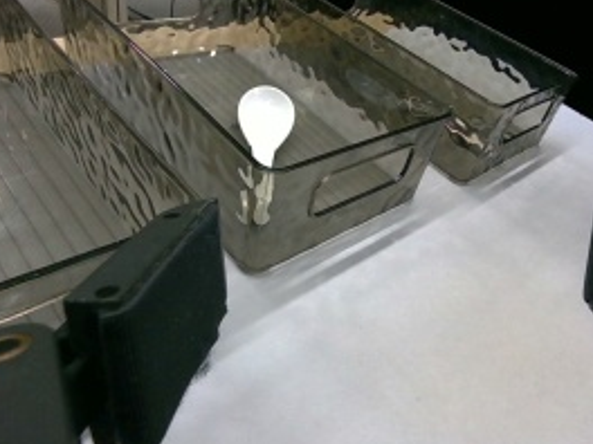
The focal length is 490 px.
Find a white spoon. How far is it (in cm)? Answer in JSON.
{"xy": [268, 108], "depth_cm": 37.4}
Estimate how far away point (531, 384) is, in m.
0.27
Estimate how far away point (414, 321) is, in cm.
27.9
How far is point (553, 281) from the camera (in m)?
0.34
